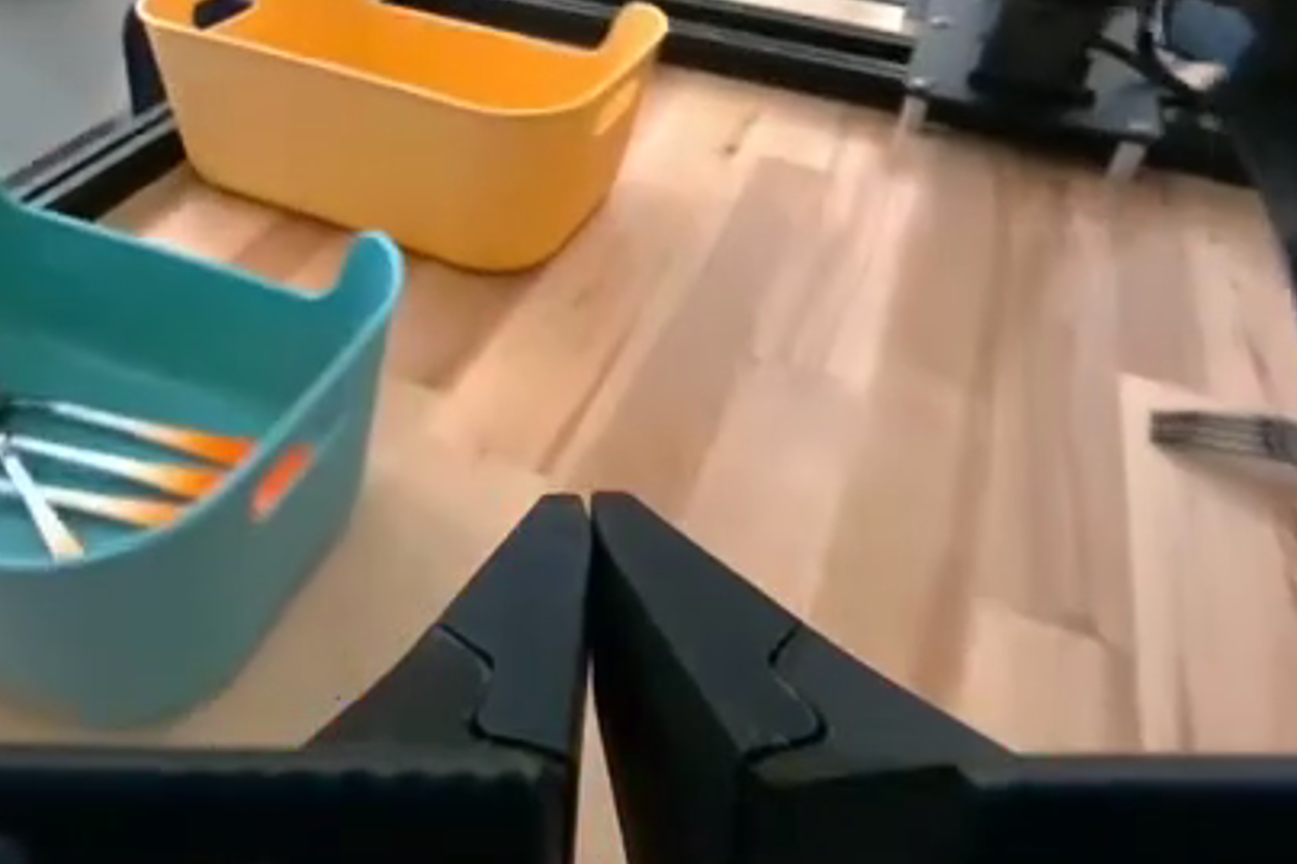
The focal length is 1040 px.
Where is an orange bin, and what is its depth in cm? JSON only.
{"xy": [390, 117], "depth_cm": 38.3}
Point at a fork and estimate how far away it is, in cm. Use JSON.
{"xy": [1247, 435], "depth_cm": 36.1}
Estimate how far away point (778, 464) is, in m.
0.34
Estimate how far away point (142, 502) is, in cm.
30.6
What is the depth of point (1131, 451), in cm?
35.5
